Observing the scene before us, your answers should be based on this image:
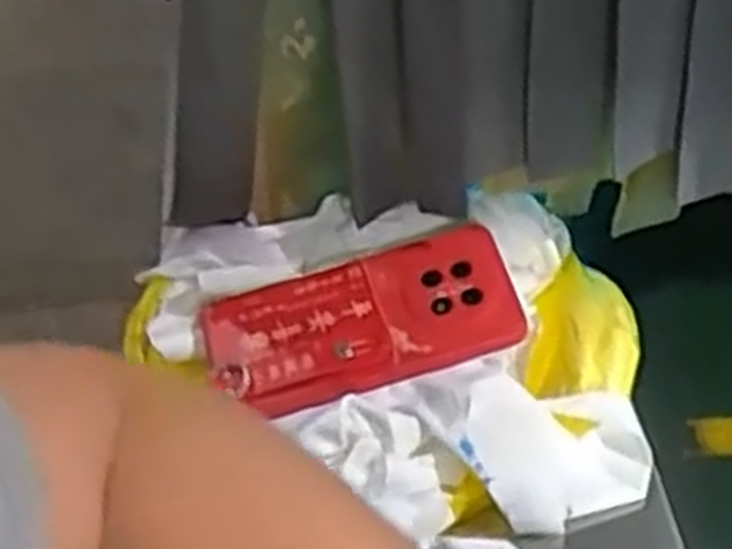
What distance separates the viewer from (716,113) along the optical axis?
0.609 m

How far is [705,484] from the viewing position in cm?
62.2

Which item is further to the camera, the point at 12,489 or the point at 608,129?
the point at 608,129

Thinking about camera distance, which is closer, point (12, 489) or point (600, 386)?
point (12, 489)

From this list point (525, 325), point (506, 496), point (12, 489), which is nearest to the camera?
point (12, 489)

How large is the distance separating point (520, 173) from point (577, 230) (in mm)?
86

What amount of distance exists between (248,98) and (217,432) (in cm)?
29.1

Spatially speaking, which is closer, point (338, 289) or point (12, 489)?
point (12, 489)

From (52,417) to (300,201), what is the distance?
345 mm

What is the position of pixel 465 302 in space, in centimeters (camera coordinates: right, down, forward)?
(5.4, 1.5, 62.2)

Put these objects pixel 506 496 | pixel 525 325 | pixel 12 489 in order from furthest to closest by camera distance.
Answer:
pixel 525 325 → pixel 506 496 → pixel 12 489

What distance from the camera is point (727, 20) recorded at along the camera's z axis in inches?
22.51

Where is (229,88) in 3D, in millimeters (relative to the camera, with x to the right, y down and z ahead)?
(-66, -90, 556)

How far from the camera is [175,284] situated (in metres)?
0.652

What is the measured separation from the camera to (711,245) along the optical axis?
0.707 meters

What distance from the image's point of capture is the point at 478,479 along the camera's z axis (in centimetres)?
57.0

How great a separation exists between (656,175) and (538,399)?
153mm

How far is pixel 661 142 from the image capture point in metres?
0.615

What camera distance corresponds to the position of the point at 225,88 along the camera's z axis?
0.558m

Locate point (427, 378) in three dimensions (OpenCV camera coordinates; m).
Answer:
(0.033, 0.055, 0.609)

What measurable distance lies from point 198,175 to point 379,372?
14.5 centimetres

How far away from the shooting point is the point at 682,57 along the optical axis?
585 mm

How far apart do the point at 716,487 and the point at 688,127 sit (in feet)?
0.640
